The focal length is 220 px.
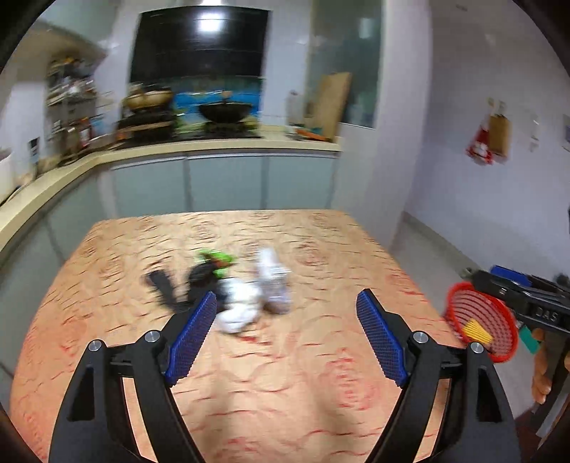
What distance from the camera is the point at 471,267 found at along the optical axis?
4.743 ft

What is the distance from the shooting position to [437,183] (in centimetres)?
177.1

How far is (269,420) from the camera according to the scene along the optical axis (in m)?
0.149

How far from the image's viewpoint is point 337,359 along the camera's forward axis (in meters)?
0.214

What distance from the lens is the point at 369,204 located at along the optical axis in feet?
3.152

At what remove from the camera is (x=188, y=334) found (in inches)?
2.98

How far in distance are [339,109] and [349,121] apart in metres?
0.081

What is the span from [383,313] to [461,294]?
428 mm

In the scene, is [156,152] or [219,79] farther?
[219,79]

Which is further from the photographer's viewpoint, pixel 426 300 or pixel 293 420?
pixel 426 300

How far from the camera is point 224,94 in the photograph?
3.136 feet

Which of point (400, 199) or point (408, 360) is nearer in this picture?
point (408, 360)

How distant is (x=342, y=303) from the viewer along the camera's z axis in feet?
0.950

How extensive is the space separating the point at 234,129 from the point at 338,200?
0.687 meters

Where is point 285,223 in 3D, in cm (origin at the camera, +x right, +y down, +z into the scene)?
(0.2, -2.9, 47.3)

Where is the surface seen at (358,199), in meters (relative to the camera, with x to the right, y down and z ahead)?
(0.344, -0.177, 0.986)

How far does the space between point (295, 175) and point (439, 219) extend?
1.700 m
